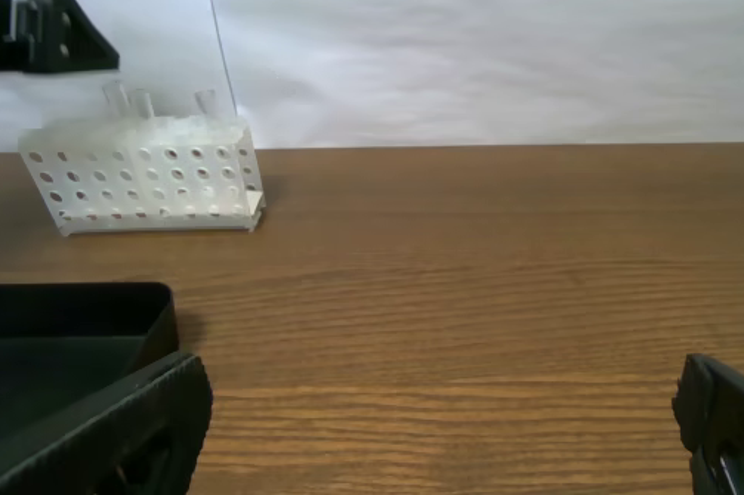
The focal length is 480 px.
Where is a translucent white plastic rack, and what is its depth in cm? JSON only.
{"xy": [139, 170], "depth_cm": 41.8}
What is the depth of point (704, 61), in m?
0.593
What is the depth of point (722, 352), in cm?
33.0
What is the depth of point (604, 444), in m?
0.270
